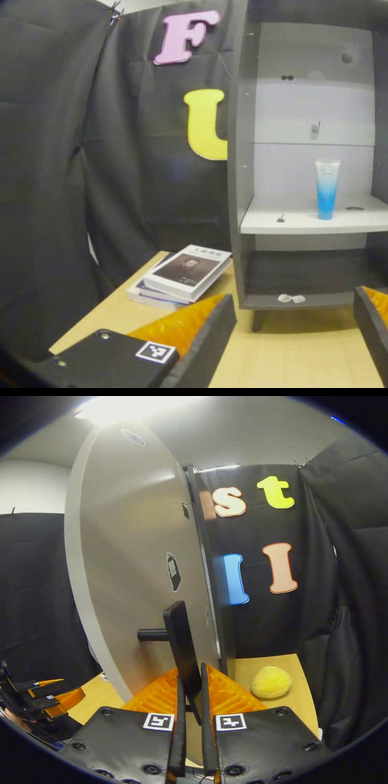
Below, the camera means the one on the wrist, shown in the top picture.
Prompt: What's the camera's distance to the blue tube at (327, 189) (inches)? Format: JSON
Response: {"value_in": 19.1}

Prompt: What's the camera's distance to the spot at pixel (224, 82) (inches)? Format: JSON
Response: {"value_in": 39.7}

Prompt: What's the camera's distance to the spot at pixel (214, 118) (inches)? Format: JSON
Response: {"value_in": 40.4}

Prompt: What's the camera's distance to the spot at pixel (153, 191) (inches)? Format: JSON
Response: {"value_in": 46.0}

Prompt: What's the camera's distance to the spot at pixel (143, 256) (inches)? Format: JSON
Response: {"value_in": 49.6}

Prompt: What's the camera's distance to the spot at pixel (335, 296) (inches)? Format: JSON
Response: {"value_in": 18.9}

